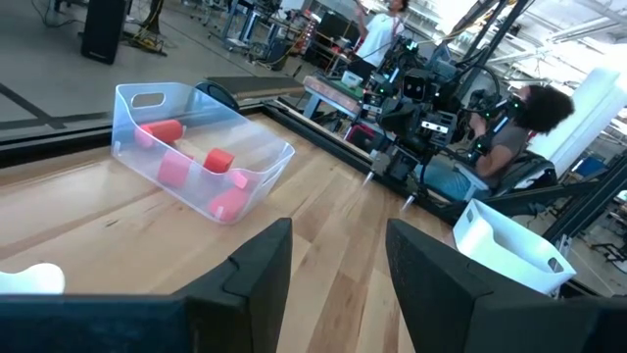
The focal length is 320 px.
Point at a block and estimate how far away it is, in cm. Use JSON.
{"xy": [225, 207], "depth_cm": 35.1}
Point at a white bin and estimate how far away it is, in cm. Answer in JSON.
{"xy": [486, 226], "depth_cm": 58.7}
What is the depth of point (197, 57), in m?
4.23
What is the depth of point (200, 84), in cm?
64.1
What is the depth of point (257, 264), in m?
0.07
